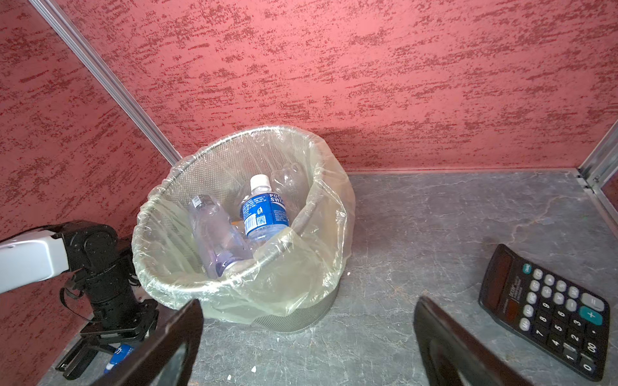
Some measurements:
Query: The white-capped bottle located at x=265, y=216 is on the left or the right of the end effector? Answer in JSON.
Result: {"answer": "left"}
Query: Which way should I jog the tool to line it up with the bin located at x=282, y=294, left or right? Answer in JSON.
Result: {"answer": "left"}
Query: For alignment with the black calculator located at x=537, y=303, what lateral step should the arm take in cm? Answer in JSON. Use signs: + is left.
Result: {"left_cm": -35.4}
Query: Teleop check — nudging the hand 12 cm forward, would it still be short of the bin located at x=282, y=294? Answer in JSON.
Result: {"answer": false}
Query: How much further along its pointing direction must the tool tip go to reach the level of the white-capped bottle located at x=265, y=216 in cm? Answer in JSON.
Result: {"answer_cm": 18.8}
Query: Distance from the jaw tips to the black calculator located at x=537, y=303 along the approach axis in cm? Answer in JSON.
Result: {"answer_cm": 16.4}
